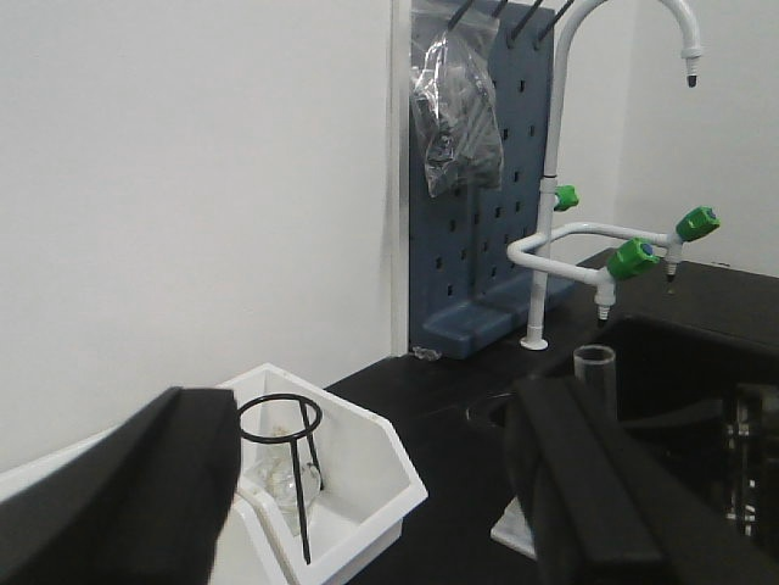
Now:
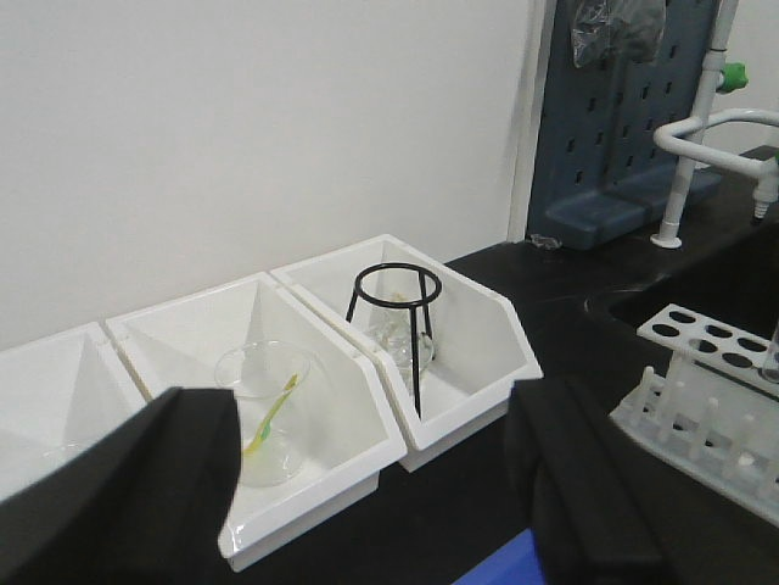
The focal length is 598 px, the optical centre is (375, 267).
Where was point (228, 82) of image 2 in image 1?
[95, 230]
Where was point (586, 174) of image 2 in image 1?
[456, 287]
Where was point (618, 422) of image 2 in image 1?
[502, 533]
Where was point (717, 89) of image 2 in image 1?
[554, 208]
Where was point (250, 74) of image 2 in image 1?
[118, 221]
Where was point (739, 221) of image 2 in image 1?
[591, 321]
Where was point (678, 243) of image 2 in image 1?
[544, 344]
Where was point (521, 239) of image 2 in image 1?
[404, 352]
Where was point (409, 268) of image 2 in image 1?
[289, 398]
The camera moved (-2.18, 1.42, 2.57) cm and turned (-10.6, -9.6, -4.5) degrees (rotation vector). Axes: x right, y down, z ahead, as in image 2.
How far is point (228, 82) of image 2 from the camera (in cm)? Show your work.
Same point in image 1: (95, 230)
Lens distortion: small
With the camera's turn undone = (95, 230) rotated by (10.6, 9.6, 4.5) degrees = (211, 104)
Shift in y = 104 − 82 = 22 px
Pixels from centre = 104 − 267 = -163 px
Depth = (focal length × move down − pixels from centre × move ahead) ÷ shift = (598 × 1.42 − (-163) × 2.57) ÷ 22 = (849.16 − (-418.91)) ÷ 22 = 1268.07 ÷ 22 = 57.6 cm
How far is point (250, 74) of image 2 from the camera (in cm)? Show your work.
Same point in image 1: (118, 221)
Lens distortion: small
With the camera's turn undone = (118, 221) rotated by (10.6, 9.6, 4.5) degrees = (232, 96)
Shift in y = 96 − 74 = 22 px
Pixels from centre = 96 − 267 = -171 px
Depth = (focal length × move down − pixels from centre × move ahead) ÷ shift = (598 × 1.42 − (-171) × 2.57) ÷ 22 = (849.16 − (-439.47)) ÷ 22 = 1288.63 ÷ 22 = 58.6 cm
